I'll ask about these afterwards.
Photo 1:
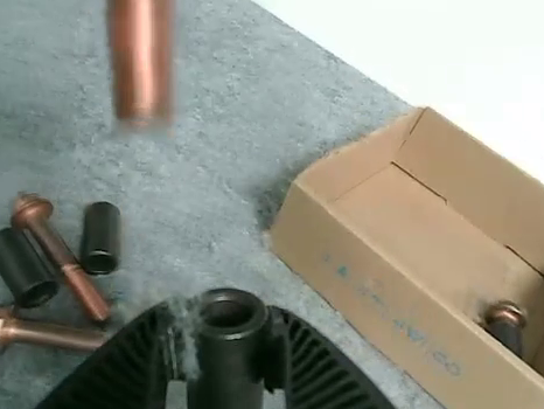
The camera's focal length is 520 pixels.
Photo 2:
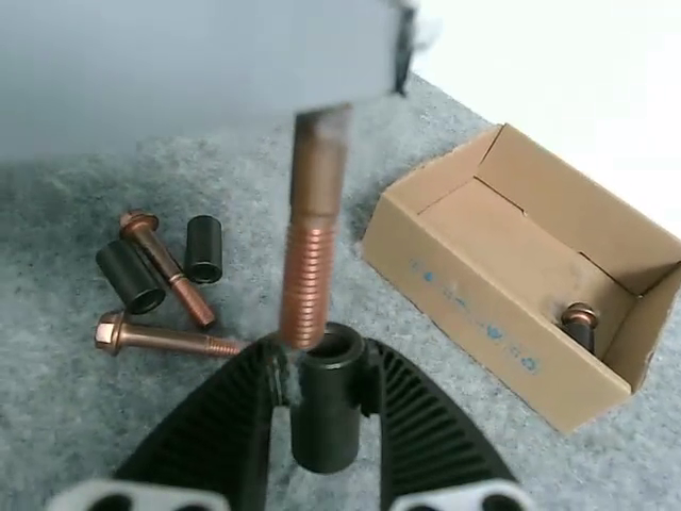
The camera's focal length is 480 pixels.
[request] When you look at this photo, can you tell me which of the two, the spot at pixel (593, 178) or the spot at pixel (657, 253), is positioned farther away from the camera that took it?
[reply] the spot at pixel (593, 178)
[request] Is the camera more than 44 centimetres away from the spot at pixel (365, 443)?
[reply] no
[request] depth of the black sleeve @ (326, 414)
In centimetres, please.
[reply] 11.5 centimetres
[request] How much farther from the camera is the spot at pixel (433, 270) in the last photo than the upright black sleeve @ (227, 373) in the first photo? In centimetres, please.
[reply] 15.3 centimetres
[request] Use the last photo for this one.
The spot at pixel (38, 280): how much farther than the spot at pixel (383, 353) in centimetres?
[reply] 10.5 centimetres
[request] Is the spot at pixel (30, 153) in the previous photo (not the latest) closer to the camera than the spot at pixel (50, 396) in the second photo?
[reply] no
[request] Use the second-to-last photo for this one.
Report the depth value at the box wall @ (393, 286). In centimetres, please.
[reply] 25.0 centimetres
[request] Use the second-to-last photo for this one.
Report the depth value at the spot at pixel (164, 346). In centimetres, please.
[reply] 11.0 centimetres
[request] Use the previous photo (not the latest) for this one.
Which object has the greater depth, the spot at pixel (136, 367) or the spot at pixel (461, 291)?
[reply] the spot at pixel (461, 291)
